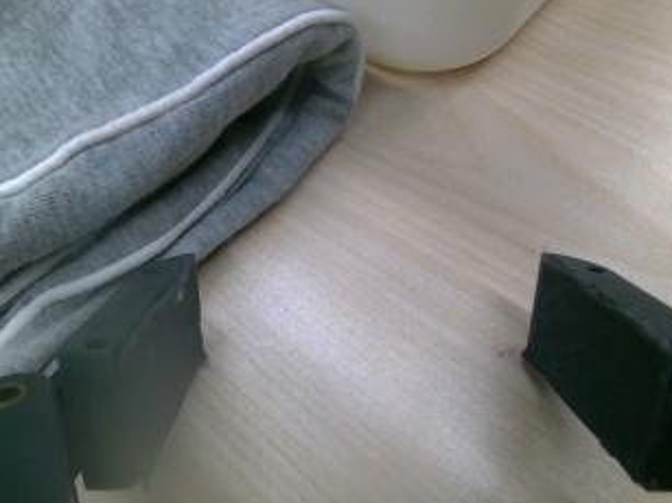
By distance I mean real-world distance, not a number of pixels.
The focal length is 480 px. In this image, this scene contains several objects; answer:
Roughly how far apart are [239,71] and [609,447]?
94mm

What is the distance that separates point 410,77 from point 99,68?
0.298 feet

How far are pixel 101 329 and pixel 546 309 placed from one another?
0.240ft

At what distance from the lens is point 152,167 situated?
94 mm

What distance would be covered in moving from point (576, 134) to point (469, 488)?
0.103 meters

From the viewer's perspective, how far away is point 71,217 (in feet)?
0.288

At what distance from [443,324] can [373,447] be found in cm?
3.2

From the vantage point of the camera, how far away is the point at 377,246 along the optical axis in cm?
12.1

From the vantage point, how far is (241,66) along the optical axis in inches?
3.85

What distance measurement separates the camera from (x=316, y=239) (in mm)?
121

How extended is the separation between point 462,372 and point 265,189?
0.065 metres

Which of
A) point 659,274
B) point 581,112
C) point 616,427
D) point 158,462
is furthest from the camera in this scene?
point 581,112

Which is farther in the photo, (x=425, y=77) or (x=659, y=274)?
(x=425, y=77)

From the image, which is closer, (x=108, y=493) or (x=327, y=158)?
(x=108, y=493)

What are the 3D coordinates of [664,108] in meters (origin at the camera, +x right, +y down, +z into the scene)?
(0.099, -0.043, 0.146)

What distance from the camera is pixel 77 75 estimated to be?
9.9cm

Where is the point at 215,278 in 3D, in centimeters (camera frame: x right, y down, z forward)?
(-2.9, 0.7, 11.5)

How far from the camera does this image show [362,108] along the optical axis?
0.472 ft

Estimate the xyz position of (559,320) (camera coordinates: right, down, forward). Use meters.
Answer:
(0.038, 0.012, 0.083)

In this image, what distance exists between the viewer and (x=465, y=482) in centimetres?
9.5

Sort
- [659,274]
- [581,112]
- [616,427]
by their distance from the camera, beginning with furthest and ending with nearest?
1. [581,112]
2. [659,274]
3. [616,427]

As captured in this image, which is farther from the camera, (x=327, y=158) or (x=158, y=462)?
(x=327, y=158)

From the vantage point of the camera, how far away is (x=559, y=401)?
0.103 metres
